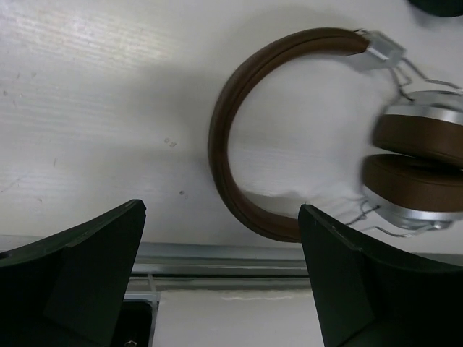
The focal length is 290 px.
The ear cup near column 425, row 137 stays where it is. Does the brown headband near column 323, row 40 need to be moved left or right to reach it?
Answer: right
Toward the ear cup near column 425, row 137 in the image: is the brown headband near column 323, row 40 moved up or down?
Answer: down
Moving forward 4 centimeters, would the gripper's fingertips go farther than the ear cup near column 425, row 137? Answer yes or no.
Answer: no
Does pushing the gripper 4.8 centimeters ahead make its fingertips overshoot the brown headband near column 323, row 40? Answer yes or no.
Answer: no
